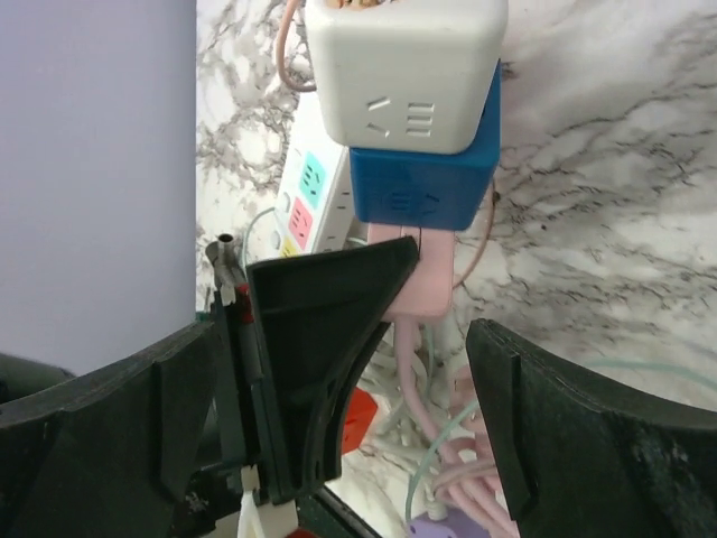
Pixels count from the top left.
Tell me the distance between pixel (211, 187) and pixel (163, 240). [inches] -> 6.2 in.
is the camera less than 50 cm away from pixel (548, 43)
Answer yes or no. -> Yes.
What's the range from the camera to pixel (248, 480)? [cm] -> 16.6 cm.
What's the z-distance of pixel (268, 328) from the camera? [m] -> 0.190 m.
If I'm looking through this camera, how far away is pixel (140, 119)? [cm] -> 68.1 cm.
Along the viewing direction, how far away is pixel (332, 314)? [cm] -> 19.9 cm.
